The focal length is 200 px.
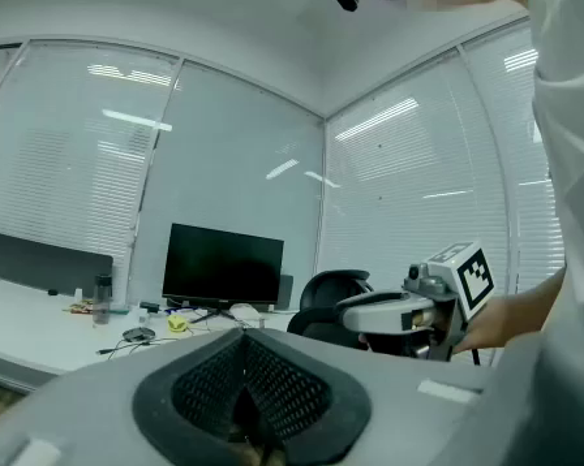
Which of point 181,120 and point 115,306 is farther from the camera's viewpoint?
point 181,120

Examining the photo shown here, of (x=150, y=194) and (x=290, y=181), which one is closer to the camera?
(x=150, y=194)

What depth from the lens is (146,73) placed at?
32.82 inches

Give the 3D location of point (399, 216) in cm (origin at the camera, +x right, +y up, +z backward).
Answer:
(61.4, 9.0, -110.2)

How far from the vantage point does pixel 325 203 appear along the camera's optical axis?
156.0cm

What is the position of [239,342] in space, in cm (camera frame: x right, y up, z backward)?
(-2.7, -6.1, -9.7)

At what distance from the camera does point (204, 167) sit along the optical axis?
3.458 feet

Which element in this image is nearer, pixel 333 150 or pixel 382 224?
pixel 382 224

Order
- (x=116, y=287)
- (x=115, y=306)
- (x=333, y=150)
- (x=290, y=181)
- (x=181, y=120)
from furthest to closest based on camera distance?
1. (x=333, y=150)
2. (x=290, y=181)
3. (x=181, y=120)
4. (x=116, y=287)
5. (x=115, y=306)

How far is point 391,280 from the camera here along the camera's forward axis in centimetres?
107.4

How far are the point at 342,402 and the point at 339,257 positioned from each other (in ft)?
4.520

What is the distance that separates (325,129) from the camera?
165.4 cm

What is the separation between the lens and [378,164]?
1233 mm

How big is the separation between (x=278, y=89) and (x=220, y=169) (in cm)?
87.8

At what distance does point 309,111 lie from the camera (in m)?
1.573

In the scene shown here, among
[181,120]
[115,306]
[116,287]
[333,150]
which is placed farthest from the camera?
[333,150]

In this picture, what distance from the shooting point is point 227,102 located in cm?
115.9

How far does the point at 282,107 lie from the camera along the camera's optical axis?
1.422 metres

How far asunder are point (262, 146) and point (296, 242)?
0.721m

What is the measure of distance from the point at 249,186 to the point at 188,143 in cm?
46.9

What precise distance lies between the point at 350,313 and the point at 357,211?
1.194 m

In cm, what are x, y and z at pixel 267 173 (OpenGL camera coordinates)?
(-15.5, 40.7, -130.7)

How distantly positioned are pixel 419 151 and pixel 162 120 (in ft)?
4.936
